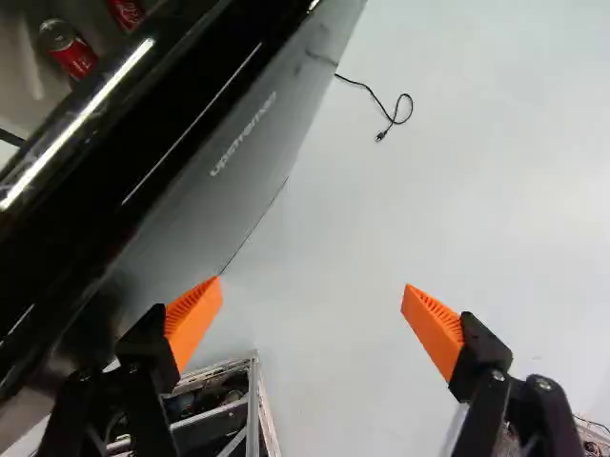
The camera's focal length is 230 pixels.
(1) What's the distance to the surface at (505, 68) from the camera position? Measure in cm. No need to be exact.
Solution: 120 cm
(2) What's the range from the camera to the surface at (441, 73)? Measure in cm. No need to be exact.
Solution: 110 cm
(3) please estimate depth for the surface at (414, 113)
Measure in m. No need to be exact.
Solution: 1.06 m
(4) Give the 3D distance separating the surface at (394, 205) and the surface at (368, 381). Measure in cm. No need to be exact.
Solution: 77 cm
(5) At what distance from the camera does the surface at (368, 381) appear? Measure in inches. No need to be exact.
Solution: 38 in
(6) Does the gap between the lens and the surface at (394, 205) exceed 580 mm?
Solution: yes
